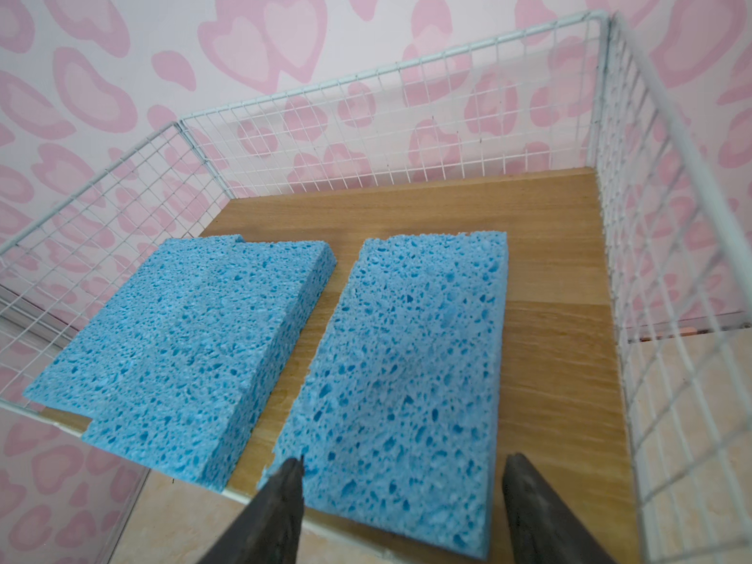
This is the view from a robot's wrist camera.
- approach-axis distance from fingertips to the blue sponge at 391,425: 1.7 cm
